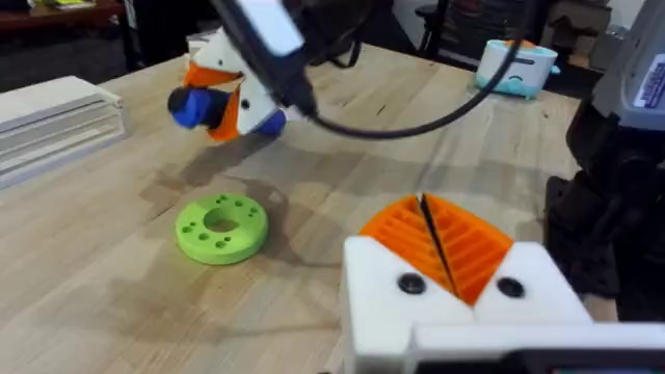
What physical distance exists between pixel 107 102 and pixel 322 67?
1.438 ft

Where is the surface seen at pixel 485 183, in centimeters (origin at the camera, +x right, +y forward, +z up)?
(21.3, 51.6, 1.0)

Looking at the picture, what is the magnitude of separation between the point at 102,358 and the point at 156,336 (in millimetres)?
37

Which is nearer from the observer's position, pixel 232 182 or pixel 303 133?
pixel 232 182

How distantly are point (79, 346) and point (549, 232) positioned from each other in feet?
1.520

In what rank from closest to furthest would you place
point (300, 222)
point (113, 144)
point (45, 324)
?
point (45, 324) < point (300, 222) < point (113, 144)

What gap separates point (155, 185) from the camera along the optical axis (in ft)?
1.430

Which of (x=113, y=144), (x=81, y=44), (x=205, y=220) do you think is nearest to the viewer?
(x=205, y=220)

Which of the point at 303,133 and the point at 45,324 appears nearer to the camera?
the point at 45,324

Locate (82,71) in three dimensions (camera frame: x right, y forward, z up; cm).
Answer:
(-172.7, 264.3, 83.6)

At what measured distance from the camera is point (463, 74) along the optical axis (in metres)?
0.859

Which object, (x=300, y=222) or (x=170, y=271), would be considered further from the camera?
(x=300, y=222)

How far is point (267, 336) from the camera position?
11.98 inches

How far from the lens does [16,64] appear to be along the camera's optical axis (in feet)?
8.550

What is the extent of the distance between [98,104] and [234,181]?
0.207 meters

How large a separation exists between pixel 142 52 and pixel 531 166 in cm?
265.4

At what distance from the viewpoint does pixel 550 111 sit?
74.2cm

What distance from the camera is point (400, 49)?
1819 mm

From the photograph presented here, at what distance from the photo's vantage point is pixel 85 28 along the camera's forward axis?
10.736ft

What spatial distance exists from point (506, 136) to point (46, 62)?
318.2 cm

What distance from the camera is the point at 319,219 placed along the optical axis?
42.0cm

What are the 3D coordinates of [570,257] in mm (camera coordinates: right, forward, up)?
(251, 393, -69)

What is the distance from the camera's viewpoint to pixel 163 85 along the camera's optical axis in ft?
2.110
